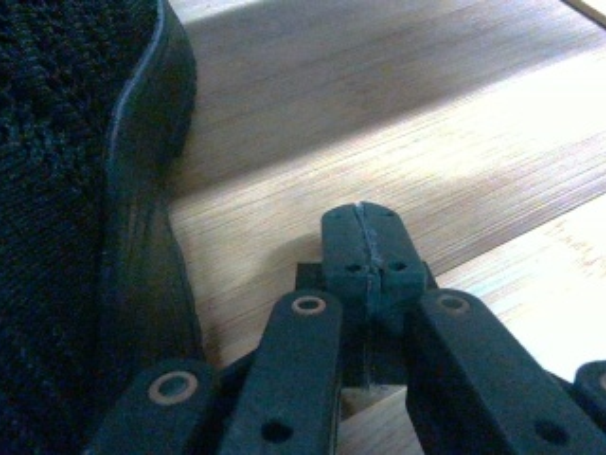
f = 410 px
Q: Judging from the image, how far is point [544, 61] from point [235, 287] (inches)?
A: ~5.6 inches
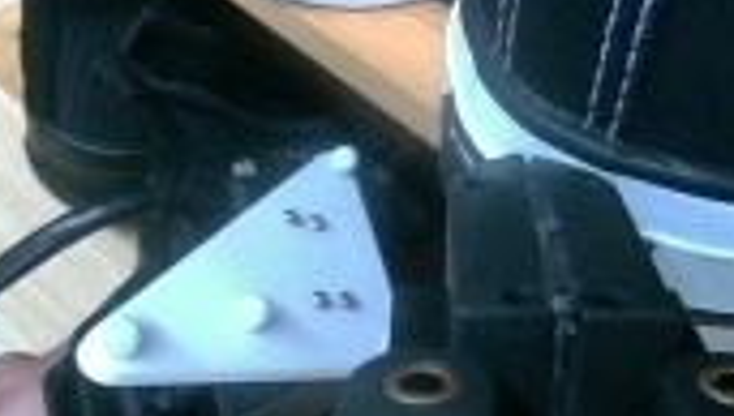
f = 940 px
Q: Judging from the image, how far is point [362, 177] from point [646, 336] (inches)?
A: ~5.9 inches
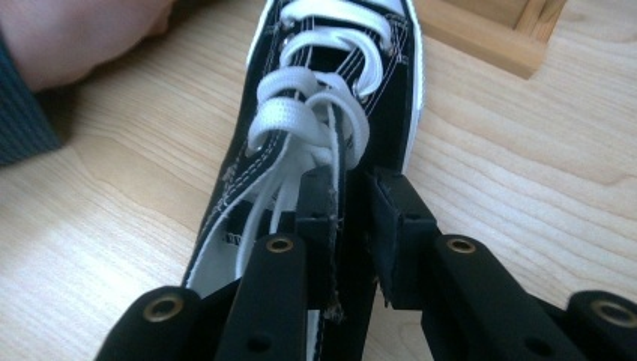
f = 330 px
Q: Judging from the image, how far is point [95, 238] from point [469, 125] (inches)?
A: ~8.2 inches
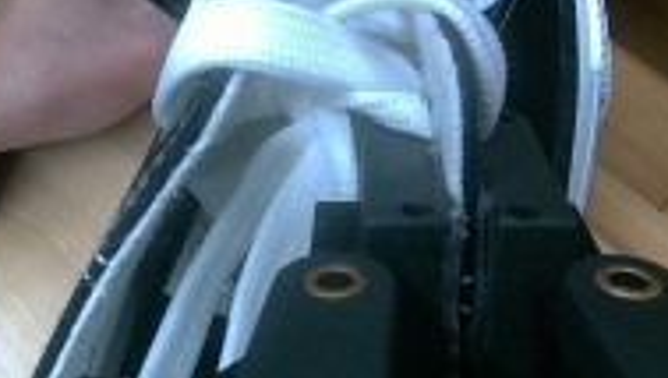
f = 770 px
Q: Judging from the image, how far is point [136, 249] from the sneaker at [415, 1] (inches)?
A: ~2.1 inches
